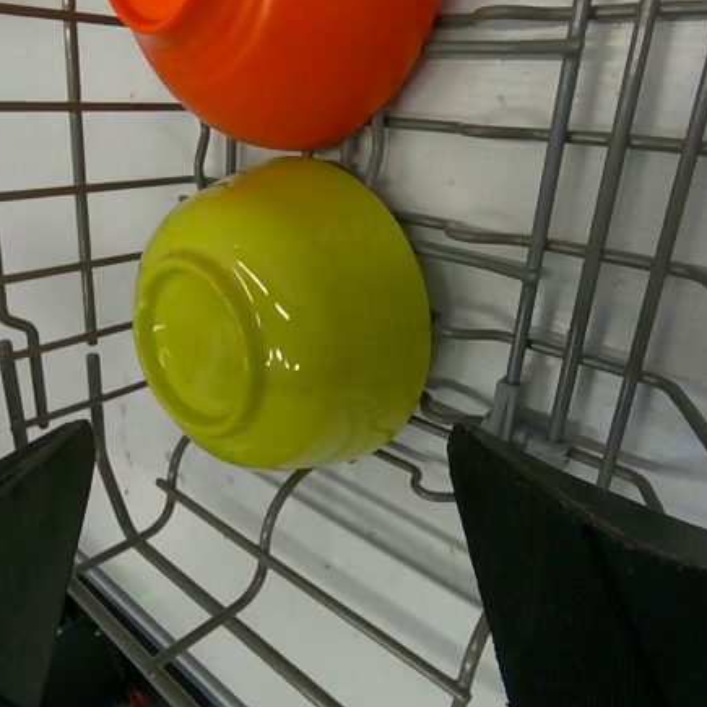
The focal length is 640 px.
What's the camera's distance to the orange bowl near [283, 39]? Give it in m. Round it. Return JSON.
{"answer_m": 0.17}

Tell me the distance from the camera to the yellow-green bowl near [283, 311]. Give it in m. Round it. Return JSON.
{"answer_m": 0.18}

